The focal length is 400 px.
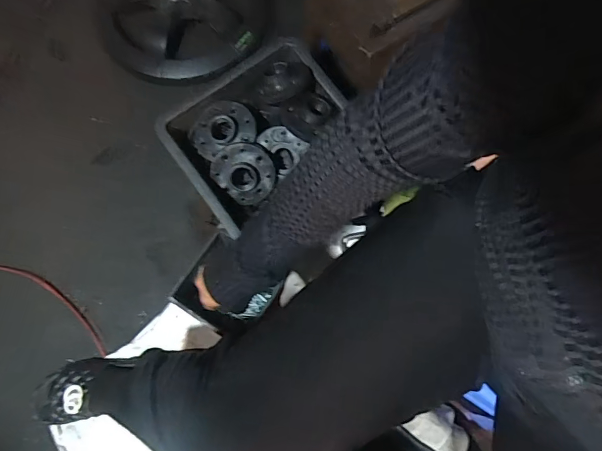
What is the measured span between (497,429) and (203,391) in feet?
1.060

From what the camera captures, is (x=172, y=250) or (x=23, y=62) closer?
(x=172, y=250)

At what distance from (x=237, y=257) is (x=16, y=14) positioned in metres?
0.795

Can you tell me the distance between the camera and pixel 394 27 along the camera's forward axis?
54.8 centimetres

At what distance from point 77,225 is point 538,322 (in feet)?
2.548

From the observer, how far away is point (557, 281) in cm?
21.6

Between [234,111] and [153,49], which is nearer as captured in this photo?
[234,111]

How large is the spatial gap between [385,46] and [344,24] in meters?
0.157

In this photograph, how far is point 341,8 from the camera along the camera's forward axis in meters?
0.648

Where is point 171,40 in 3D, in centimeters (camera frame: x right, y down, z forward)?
(-27.7, -39.7, 86.3)

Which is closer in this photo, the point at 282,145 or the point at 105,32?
the point at 282,145

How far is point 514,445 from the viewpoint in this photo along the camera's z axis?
42.8 centimetres

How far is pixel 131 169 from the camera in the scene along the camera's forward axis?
80.1cm

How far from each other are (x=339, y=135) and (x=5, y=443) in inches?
34.05

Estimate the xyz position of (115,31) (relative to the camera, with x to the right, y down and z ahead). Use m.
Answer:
(-0.407, -0.426, 0.884)

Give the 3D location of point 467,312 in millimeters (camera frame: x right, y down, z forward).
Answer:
(166, 87, 403)

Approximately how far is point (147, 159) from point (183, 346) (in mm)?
382

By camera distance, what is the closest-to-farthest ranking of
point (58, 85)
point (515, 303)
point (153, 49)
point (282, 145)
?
point (515, 303), point (282, 145), point (153, 49), point (58, 85)

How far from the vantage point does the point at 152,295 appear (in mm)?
793

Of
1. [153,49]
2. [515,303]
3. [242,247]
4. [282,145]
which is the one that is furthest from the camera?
[153,49]

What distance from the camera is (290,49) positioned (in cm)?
62.3

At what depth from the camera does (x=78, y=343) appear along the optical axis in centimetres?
81.9

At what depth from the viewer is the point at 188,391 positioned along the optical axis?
0.371 m
